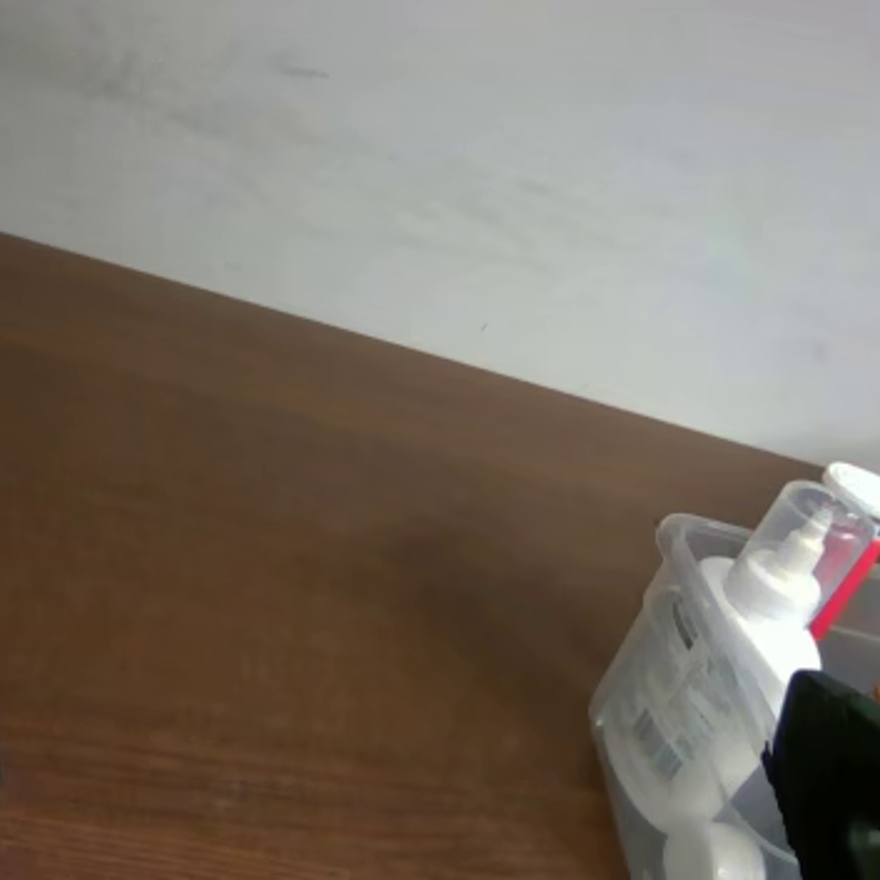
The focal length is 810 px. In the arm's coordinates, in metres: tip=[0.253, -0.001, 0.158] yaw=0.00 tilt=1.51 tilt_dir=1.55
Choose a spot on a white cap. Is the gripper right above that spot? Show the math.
White cap: pixel (856, 484)
Where the gripper would land: below the image
Gap right in the image ≈ 0.190 m
Gap up in the image ≈ 0.182 m
Image right, in the arm's axes = (cos(yaw), sin(yaw)) = (cos(0.00), sin(0.00)) = (1.000, 0.000)
Image up, in the arm's axes = (-sin(yaw), cos(yaw)) = (0.000, 1.000)
Move = gap right × image right + gap up × image up = 0.190 × (1.000, 0.000) + 0.182 × (0.000, 1.000) = (0.190, 0.182) m
Goal = tip + move = (0.253, -0.001) + (0.190, 0.182) = (0.443, 0.181) m
Length of the move = √(0.190² + 0.182²) = 0.263 m
Lined up (within 0.02 m)? 0.263 ≥ 0.02, so no
